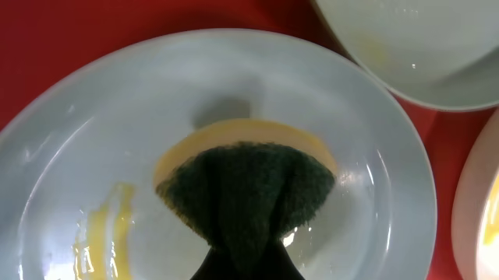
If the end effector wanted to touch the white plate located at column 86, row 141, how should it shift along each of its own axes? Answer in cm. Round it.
left: 6 centimeters; up: 3 centimeters; forward: 2 centimeters

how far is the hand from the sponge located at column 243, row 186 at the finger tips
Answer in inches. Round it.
1 inch

